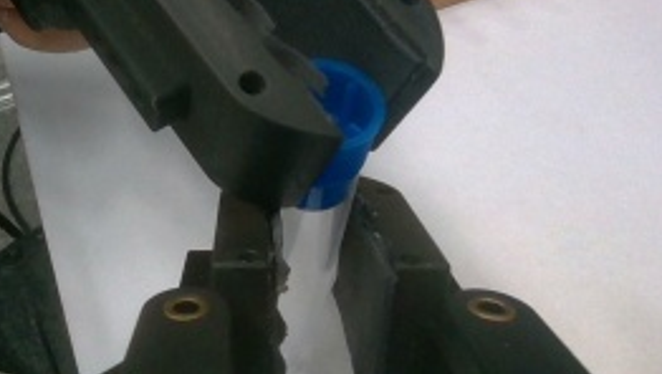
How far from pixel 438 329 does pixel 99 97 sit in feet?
0.870

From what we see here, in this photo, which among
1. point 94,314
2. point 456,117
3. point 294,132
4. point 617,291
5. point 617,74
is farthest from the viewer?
point 617,74

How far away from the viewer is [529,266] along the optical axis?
24.2 cm

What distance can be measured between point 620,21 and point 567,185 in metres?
0.134

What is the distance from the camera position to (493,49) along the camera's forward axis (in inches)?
12.77

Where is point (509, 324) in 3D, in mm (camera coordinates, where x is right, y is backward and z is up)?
(22, -72, -17)

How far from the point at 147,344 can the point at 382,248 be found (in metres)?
0.037

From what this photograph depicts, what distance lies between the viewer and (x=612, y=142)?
28.6cm

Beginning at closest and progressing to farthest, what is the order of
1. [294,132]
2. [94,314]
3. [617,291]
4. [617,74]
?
[294,132] < [94,314] < [617,291] < [617,74]

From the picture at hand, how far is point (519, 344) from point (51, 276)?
288mm

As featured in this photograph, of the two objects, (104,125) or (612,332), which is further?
(104,125)

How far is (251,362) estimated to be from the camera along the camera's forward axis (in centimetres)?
7.6

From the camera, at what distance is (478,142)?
0.282 m

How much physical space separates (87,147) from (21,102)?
5.8cm

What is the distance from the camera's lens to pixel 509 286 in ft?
0.773

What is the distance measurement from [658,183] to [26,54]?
1.119ft

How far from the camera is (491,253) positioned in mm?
244

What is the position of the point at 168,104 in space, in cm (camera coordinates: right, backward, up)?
(-2.3, -7.5, 1.2)

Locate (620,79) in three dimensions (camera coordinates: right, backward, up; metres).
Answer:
(0.150, -0.313, 0.056)

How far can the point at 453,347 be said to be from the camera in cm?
7.1

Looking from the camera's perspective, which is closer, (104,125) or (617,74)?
(104,125)

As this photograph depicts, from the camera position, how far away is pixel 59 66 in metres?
0.304

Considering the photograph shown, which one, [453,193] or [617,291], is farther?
[453,193]
